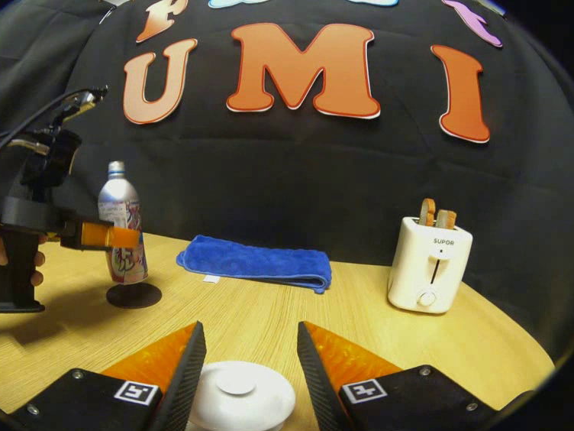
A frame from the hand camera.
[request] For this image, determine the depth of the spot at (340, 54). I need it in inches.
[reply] 17.5 in.
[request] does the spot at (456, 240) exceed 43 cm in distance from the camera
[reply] Nope.
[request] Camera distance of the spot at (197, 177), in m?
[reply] 0.587 m.
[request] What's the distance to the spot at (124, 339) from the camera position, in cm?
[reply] 20.9 cm.
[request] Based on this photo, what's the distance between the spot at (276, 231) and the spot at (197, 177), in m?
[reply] 0.256 m.
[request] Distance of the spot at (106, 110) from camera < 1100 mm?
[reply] Yep.
